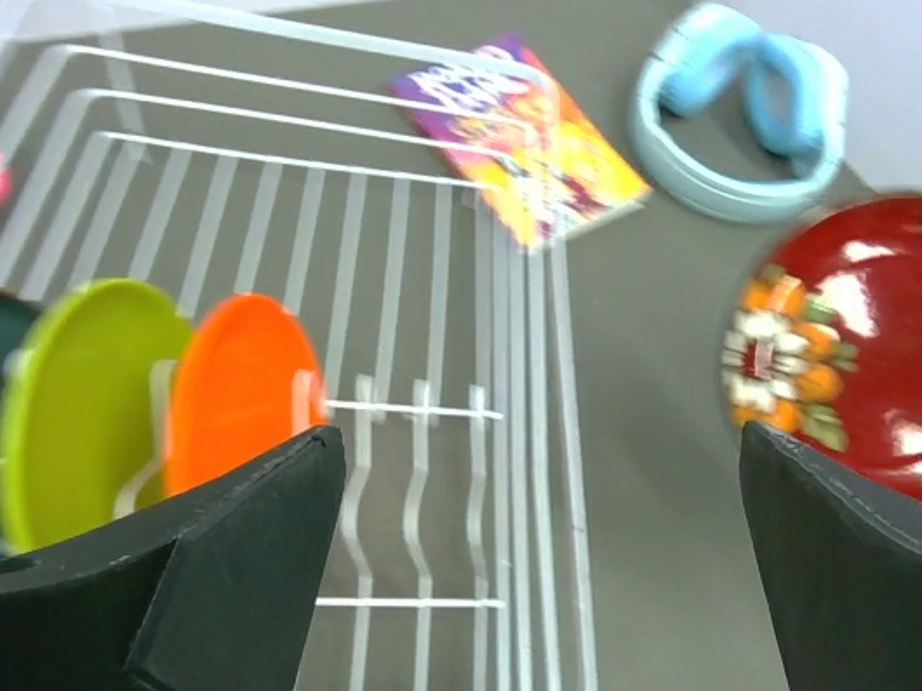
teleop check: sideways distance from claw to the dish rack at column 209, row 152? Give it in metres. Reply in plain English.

0.24 metres to the left, more or less.

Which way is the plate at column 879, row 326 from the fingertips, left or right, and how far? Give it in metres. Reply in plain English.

0.16 metres to the right, approximately.

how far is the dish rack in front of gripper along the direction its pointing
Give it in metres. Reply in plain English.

0.34 metres along the approach axis.

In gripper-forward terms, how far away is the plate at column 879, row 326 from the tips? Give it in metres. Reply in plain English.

Approximately 0.14 metres.

